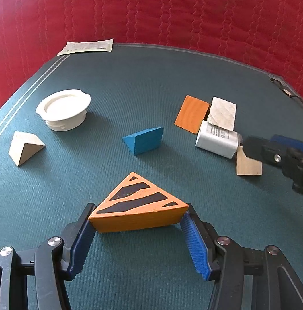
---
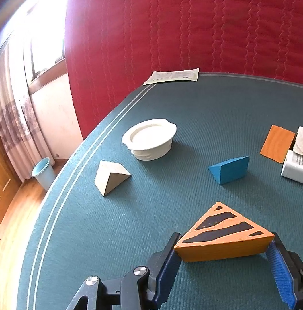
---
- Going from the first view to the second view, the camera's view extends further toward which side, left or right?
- left
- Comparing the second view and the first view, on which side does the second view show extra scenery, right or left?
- left
